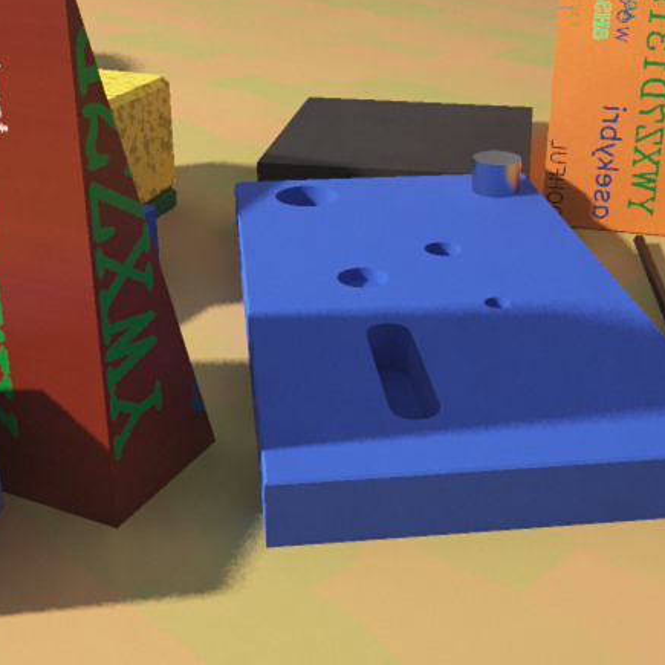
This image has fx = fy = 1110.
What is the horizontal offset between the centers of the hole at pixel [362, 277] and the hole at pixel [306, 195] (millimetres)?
approx. 58 mm
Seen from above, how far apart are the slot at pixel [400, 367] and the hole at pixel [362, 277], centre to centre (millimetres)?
approx. 44 mm
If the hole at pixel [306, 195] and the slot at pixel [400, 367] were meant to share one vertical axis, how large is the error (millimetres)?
approx. 102 mm
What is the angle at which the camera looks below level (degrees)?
approx. 26 deg
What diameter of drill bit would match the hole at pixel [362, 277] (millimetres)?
approx. 12 mm
